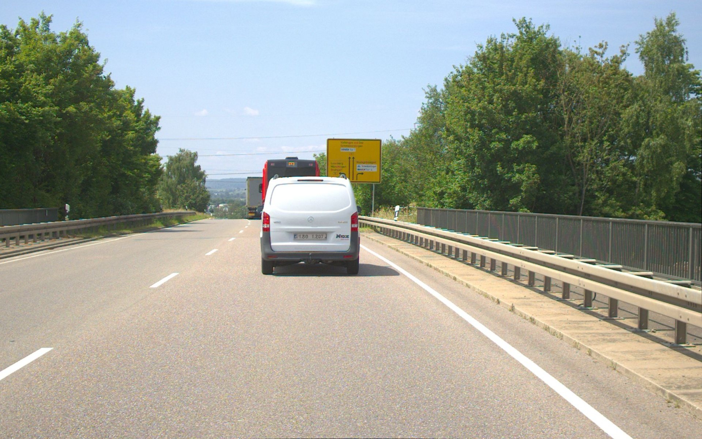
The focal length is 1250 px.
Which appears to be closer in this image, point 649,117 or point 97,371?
point 97,371

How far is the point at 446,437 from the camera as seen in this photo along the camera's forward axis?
7.87 meters

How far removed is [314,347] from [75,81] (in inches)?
1813

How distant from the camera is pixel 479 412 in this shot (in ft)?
28.9

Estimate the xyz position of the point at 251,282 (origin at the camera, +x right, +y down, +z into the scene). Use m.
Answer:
(-1.70, 1.16, 21.77)

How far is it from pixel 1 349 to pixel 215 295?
22.5 feet

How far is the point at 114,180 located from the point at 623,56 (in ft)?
107

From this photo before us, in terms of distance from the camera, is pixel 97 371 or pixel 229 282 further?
pixel 229 282

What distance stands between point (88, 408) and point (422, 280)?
45.2 feet

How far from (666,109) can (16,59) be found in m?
27.6

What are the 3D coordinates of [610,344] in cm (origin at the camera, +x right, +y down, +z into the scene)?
(255, 125, 1222)

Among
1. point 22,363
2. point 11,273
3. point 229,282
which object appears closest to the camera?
point 22,363

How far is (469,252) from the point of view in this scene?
95.7 ft

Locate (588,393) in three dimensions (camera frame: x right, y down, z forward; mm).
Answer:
(1827, 1347, 9529)

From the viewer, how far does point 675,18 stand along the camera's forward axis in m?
53.0

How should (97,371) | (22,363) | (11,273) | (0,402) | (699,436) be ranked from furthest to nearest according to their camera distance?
1. (11,273)
2. (22,363)
3. (97,371)
4. (0,402)
5. (699,436)

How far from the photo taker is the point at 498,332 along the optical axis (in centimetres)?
1382

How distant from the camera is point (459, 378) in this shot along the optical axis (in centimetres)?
1034

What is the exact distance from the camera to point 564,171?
5417cm

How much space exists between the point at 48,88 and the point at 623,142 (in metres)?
25.4

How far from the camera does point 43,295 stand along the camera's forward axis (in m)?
19.2

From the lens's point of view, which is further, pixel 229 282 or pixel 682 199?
pixel 682 199

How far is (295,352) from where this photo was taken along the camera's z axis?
1205 centimetres
